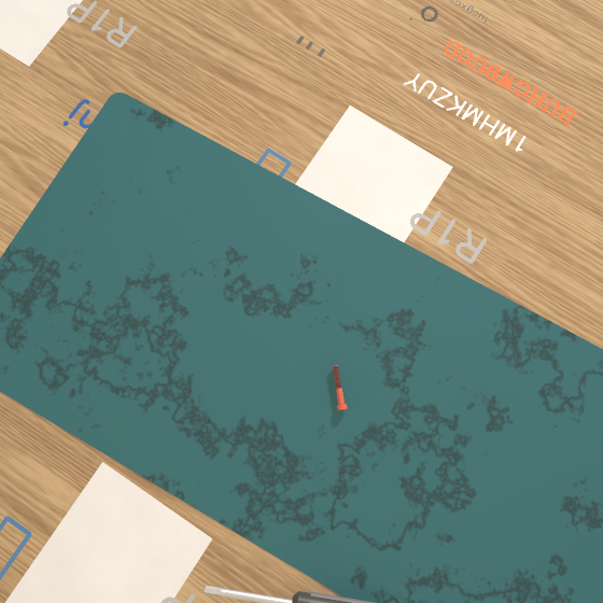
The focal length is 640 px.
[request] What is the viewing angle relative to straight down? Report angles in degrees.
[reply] 11°
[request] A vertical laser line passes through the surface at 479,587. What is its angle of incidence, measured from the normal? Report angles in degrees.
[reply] 0°
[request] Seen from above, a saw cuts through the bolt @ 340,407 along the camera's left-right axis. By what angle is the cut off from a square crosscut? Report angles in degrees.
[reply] 10°
